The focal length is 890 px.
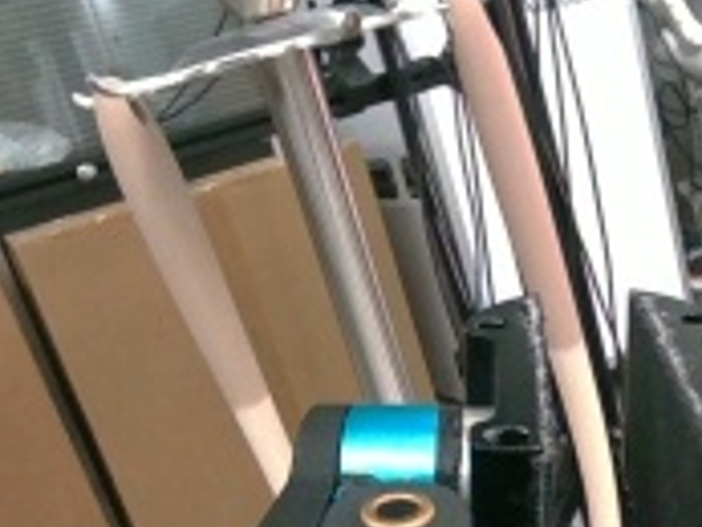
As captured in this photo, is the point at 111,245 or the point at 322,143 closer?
the point at 322,143

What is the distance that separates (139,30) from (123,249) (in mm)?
968

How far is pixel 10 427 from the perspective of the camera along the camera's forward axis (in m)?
1.77

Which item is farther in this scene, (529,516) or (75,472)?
(75,472)

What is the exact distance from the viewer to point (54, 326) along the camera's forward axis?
5.890ft

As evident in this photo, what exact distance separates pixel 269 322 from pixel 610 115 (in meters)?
1.07

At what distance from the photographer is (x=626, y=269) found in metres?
2.38

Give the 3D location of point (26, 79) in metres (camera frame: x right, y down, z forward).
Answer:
(-0.810, -0.464, 2.463)

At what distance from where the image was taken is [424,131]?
4.662ft

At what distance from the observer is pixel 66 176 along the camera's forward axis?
1108mm

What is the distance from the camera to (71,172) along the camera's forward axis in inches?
43.59

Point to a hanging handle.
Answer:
(509,160)

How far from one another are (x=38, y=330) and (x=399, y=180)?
0.89 meters

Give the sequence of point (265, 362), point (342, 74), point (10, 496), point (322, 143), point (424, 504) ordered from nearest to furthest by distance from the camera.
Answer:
point (424, 504) → point (322, 143) → point (342, 74) → point (10, 496) → point (265, 362)

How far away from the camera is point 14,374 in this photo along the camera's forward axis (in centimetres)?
177.1

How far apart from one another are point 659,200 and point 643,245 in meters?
0.14

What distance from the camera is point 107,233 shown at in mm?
1828

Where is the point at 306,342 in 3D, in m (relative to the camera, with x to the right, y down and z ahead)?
(-0.092, 0.180, 2.015)
